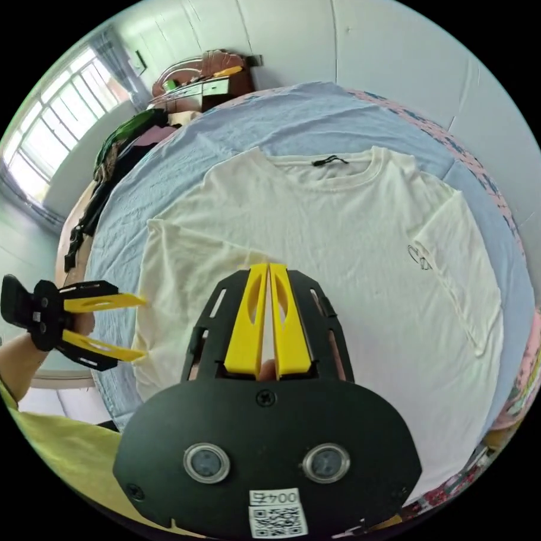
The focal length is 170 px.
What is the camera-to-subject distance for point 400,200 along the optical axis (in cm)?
19.5

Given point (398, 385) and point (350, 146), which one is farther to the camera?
point (350, 146)

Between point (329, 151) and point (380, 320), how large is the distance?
0.292 meters

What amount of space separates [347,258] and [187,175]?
0.338 metres

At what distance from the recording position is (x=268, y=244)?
0.208 meters

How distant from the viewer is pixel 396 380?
134 mm

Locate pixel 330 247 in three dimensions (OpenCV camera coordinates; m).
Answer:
(0.073, -0.027, 0.194)

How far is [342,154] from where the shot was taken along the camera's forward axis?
0.247 meters

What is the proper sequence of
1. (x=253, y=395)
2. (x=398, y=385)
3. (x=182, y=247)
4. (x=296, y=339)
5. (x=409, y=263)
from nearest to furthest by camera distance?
(x=253, y=395) < (x=296, y=339) < (x=398, y=385) < (x=409, y=263) < (x=182, y=247)

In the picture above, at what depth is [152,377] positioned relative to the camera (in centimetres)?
16.9

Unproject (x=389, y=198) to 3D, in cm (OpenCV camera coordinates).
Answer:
(18.1, -10.9, 20.3)

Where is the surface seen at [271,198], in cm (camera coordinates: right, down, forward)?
(0.2, -10.4, 22.8)

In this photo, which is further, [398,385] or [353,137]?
[353,137]

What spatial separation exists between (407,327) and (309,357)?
0.569ft

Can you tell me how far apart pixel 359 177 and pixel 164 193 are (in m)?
0.370

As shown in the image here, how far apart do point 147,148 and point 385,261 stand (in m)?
1.468

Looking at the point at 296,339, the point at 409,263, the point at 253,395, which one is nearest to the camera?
the point at 253,395

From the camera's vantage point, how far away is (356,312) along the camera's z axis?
0.167 meters

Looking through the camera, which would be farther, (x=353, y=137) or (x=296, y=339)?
(x=353, y=137)

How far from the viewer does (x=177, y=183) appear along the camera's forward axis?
0.291m

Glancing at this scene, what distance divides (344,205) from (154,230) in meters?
0.315

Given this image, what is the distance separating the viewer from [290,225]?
0.211 m

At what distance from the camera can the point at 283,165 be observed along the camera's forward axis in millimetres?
249
